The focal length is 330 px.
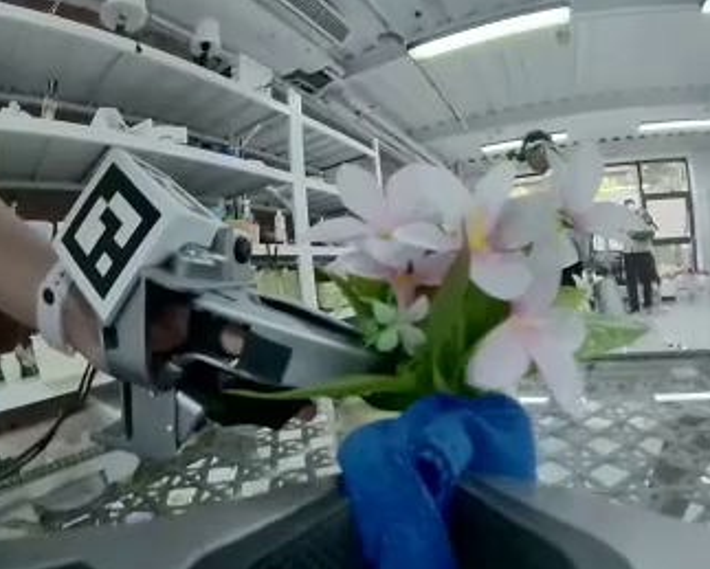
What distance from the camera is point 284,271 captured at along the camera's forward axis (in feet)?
6.053

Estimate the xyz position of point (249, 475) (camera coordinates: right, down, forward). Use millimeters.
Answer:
(-92, 157, 253)

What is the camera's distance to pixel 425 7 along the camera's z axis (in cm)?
217.9

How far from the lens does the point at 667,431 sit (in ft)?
0.607

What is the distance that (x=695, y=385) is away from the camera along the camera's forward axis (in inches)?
9.06

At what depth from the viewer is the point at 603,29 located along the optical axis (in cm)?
208.6

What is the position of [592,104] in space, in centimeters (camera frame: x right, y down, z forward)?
(287.2, -234.7, 327.9)

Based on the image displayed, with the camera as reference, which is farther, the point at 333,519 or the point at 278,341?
the point at 278,341

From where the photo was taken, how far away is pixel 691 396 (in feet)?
0.712

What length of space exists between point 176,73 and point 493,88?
3.436m

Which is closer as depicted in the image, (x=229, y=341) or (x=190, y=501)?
(x=229, y=341)

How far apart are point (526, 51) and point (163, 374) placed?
382.0cm

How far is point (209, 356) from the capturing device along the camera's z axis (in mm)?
160

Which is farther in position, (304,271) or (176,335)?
(304,271)

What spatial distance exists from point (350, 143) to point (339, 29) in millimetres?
859

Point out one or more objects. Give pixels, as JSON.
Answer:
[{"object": "bunched blue cloth", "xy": [429, 484]}]

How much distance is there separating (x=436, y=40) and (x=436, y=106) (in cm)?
190.3

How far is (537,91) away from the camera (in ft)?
11.012
